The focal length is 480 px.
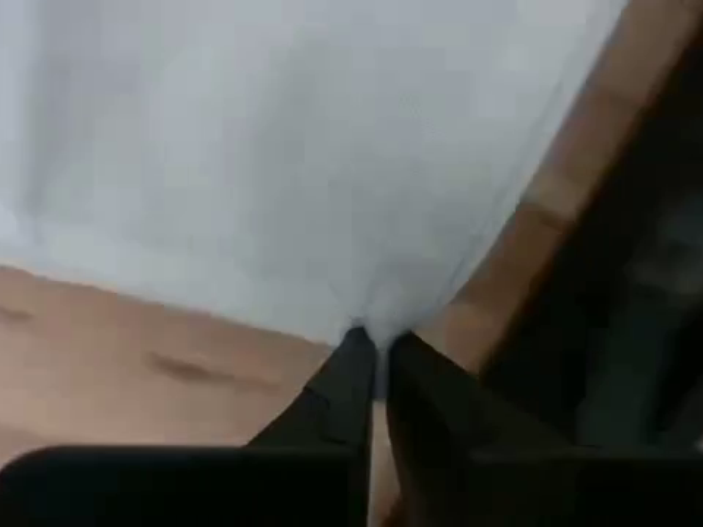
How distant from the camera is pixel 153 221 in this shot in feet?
0.402

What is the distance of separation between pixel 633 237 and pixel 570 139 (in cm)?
3.1

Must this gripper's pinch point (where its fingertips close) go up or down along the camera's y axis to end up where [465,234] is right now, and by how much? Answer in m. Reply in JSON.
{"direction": "up", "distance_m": 0.027}

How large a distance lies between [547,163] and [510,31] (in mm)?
36

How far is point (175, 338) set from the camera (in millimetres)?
139

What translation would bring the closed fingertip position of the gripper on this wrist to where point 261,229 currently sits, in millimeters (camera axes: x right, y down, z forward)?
(-30, -28, 19)

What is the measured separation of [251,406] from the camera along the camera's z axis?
154mm

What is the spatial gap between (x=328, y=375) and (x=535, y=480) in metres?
0.041

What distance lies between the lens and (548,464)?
1.61 inches

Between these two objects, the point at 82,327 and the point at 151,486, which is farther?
the point at 82,327

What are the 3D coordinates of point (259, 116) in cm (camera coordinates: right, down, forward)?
(-2.3, -3.6, 11.5)

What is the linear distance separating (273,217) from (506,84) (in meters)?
0.069

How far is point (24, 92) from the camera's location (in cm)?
10.5

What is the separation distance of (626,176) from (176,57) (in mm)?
114

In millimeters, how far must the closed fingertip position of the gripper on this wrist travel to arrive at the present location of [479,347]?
60

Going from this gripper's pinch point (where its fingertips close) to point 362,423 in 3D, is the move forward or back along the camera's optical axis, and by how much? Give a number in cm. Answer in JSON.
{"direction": "back", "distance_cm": 4.6}

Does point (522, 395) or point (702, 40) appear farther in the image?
point (522, 395)

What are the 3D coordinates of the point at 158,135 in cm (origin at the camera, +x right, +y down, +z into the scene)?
(-4.7, -3.1, 11.4)

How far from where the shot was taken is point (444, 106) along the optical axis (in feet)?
0.398

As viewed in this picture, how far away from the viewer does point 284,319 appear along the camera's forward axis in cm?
14.2

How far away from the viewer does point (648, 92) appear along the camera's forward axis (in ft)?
0.420

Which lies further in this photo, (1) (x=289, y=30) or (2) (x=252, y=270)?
(2) (x=252, y=270)

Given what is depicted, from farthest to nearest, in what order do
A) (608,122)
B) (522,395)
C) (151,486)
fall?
(522,395)
(608,122)
(151,486)

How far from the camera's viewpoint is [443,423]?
6.5cm

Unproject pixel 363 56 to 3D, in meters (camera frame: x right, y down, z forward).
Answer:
(0.003, -0.049, 0.114)

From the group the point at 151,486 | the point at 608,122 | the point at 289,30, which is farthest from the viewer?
the point at 608,122

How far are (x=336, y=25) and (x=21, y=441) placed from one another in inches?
6.13
